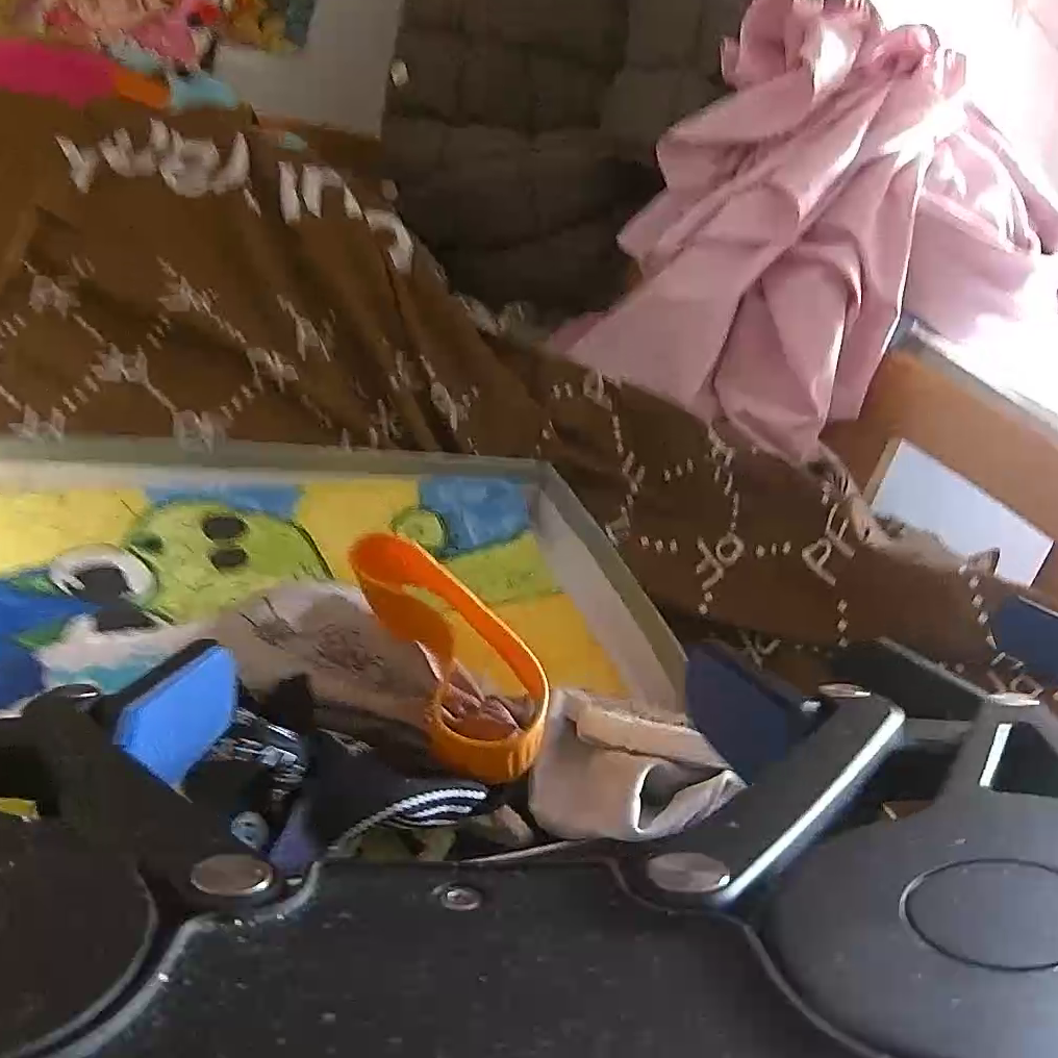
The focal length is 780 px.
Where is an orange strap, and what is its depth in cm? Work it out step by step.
Location: (391, 564)
Opposite edges: (414, 543), (516, 776)
Size in pixels = √((516 - 414)² + (776 - 543)²) = 254 px
Real size ≈ 9.3 cm
Depth = focal length · real size / size in pixels = 780 · 9.3 / 254 = 28.6 cm
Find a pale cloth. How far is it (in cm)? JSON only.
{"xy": [842, 194], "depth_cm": 48.8}
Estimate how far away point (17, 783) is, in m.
0.078
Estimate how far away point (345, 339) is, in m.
0.530
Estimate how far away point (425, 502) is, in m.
0.461
